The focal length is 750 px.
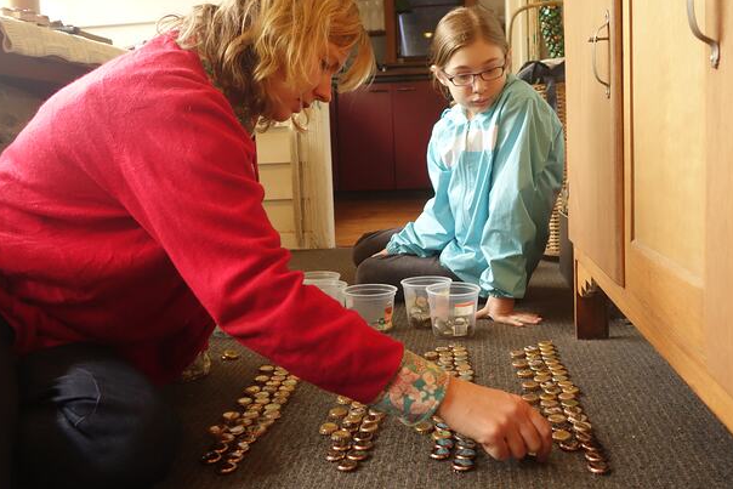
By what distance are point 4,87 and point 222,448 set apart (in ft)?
5.07

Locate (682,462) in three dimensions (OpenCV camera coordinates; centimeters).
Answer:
(44, 30, 103)

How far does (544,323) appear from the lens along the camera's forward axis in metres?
1.84

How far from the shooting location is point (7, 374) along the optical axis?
99 centimetres

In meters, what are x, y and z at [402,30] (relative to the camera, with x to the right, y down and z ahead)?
(0.29, -1.75, 6.06)

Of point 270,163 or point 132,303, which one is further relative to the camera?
point 270,163

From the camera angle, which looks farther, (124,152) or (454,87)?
(454,87)

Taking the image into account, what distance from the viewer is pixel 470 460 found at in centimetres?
104

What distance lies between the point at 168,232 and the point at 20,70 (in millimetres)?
1310

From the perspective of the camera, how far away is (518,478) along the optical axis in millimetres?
1000

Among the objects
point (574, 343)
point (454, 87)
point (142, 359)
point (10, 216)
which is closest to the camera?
point (10, 216)

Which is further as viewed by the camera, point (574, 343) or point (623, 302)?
point (574, 343)

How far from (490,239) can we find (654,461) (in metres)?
0.95

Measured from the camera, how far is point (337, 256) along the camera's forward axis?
307 cm

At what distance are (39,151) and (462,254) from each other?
129 centimetres

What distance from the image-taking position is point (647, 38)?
1005 millimetres

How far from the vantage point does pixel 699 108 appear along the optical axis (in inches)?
32.1

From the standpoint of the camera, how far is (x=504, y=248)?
1.90 m

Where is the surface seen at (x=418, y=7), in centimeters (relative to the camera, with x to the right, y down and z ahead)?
(42, -193, 604)

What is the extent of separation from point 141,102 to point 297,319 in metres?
0.33

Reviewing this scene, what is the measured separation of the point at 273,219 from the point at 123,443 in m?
2.40

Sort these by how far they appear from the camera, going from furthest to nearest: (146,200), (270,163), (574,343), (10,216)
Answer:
(270,163), (574,343), (10,216), (146,200)

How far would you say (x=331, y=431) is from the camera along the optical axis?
1187 millimetres
